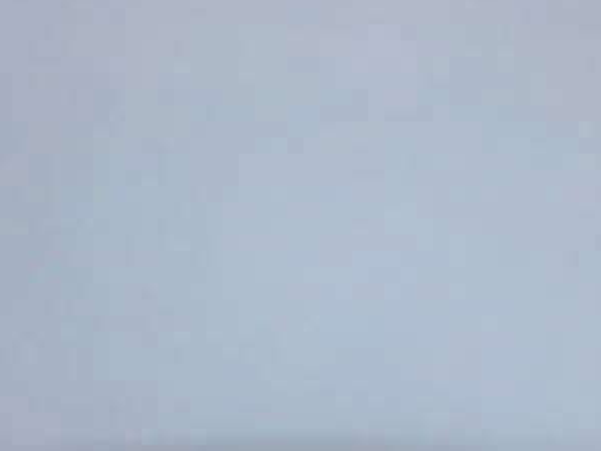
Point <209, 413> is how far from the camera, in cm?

14 cm

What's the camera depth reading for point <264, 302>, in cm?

13 cm

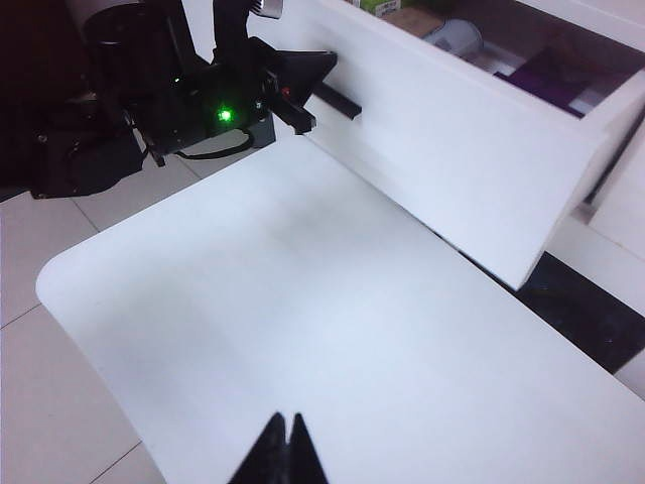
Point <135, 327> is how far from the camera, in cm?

57 cm

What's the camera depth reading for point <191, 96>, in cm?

39 cm

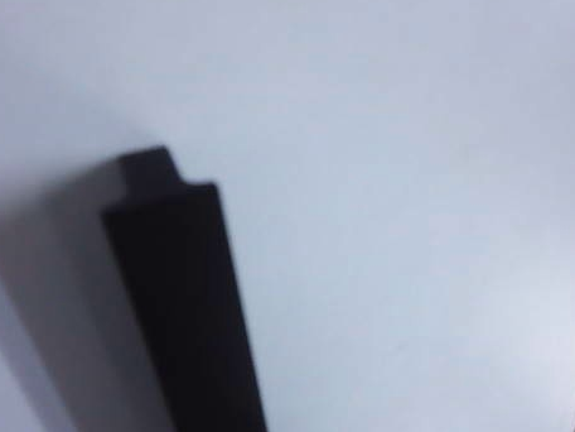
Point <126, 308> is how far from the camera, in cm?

10 cm

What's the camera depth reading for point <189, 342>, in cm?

8 cm

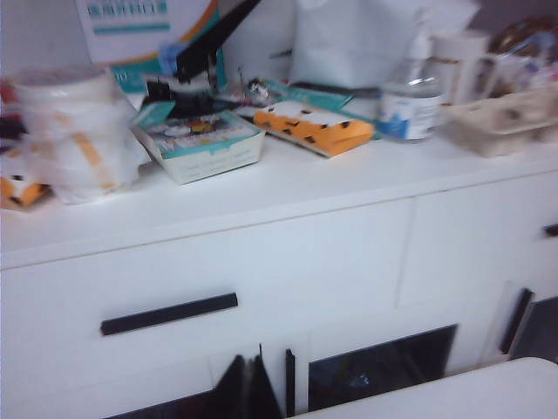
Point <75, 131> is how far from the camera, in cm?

39 cm

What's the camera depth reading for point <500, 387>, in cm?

60 cm

